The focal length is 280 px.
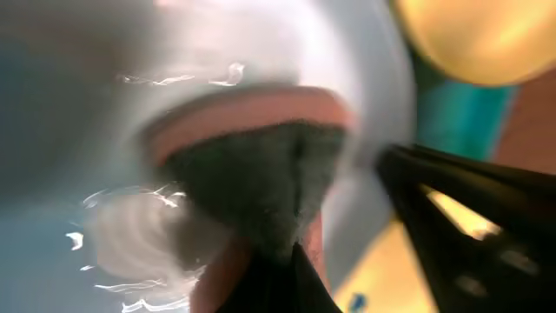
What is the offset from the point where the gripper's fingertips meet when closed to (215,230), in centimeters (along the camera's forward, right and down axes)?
(0.4, -2.2, -0.8)

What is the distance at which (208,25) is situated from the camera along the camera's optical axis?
0.261 feet

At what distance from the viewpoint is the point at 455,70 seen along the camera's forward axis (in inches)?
5.25

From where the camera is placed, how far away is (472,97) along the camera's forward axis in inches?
6.79

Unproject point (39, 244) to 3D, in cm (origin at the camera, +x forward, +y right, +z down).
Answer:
(7.9, -6.7, 2.5)

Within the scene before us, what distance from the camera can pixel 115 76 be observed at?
74 millimetres

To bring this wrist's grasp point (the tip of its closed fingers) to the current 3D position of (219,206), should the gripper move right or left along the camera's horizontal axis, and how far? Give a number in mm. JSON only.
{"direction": "left", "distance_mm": 19}

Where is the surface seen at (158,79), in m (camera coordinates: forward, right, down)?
(0.080, -0.034, -0.022)

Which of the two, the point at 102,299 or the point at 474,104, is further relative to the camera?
the point at 474,104

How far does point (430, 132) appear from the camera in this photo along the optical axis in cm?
16.5

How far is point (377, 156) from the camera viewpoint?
0.137 meters

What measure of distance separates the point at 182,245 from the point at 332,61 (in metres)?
0.085

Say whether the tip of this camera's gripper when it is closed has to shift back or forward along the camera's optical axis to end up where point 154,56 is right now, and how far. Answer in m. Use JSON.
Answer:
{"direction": "back", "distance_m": 0.019}

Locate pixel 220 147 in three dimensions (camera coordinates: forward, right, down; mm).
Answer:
(94, -19, -3)

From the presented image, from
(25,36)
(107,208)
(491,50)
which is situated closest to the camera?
(25,36)

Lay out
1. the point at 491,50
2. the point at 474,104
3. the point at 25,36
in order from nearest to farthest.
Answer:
the point at 25,36
the point at 491,50
the point at 474,104

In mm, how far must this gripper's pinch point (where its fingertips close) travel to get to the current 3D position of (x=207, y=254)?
26

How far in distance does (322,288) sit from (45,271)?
80mm

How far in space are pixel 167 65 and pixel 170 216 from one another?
0.048m

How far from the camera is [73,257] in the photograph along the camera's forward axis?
85mm

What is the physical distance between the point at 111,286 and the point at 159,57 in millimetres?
76

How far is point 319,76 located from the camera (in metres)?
0.105

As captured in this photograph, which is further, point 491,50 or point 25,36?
point 491,50

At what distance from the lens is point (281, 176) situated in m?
0.101

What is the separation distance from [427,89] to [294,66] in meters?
0.089

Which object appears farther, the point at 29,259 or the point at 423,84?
the point at 423,84

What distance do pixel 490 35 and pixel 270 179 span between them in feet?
0.448
